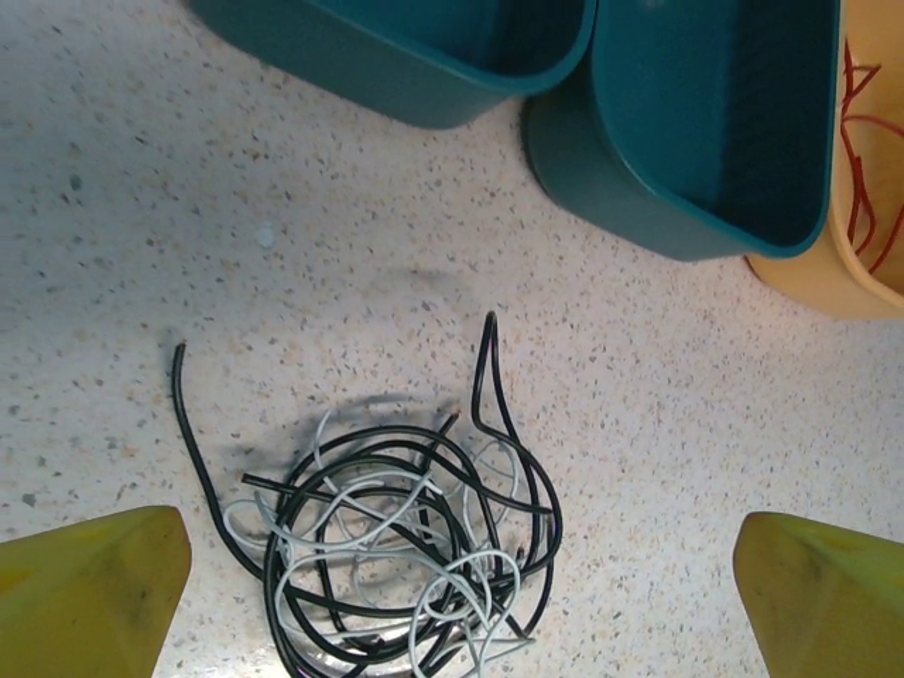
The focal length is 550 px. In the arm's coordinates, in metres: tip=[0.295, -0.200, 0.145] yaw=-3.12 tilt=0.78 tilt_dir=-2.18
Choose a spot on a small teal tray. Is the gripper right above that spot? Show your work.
Small teal tray: at (425, 62)
Spot straight below the gripper: (286, 468)
Offset right in the picture ≈ 0.024 m
Offset up in the picture ≈ 0.135 m
Picture right, in the arm's axes = (cos(yaw), sin(yaw)) = (cos(-3.12), sin(-3.12)) = (-1.000, -0.022)
Picture up, in the arm's axes = (-sin(yaw), cos(yaw)) = (0.022, -1.000)
Move = offset right · picture right + offset up · picture up = 0.024 · (-1.000, -0.022) + 0.135 · (0.022, -1.000) = (-0.021, -0.136) m
Target = tip + move = (0.295, -0.200) + (-0.021, -0.136) = (0.274, -0.336) m
Distance to move = √((-0.021)² + (-0.136)²) = 0.138 m
Lined up (within 0.02 m)? 0.138 ≥ 0.02, so no
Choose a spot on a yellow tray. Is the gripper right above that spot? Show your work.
Yellow tray: at (827, 278)
Spot straight below the gripper: (286, 468)
Offset right in the picture ≈ 0.287 m
Offset up in the picture ≈ 0.098 m
Picture right, in the arm's axes = (cos(yaw), sin(yaw)) = (cos(-3.12), sin(-3.12)) = (-1.000, -0.022)
Picture up, in the arm's axes = (-sin(yaw), cos(yaw)) = (0.022, -1.000)
Move = offset right · picture right + offset up · picture up = 0.287 · (-1.000, -0.022) + 0.098 · (0.022, -1.000) = (-0.285, -0.104) m
Target = tip + move = (0.295, -0.200) + (-0.285, -0.104) = (0.010, -0.304) m
Distance to move = √((-0.285)² + (-0.104)²) = 0.303 m
Lined up (within 0.02 m)? 0.303 ≥ 0.02, so no
